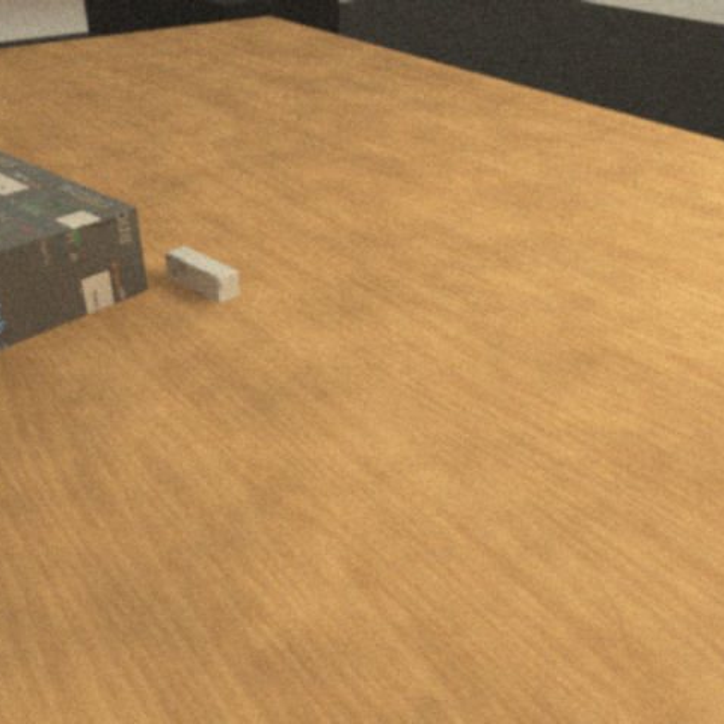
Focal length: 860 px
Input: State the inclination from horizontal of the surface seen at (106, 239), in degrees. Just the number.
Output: 90
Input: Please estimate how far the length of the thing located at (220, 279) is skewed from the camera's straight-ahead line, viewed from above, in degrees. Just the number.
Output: 46
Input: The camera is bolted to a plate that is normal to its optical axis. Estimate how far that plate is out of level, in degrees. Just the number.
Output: 59
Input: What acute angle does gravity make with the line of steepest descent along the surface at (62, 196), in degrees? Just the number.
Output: 90
